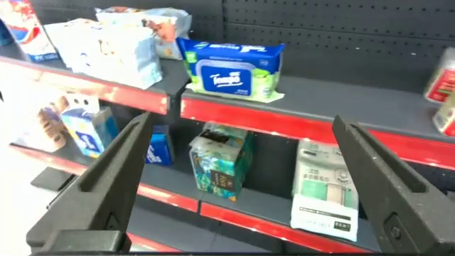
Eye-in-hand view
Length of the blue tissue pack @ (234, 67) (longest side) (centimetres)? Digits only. 16.8
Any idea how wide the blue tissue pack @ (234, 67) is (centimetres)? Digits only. 9.5
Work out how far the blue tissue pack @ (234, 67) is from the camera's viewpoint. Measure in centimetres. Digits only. 40.3
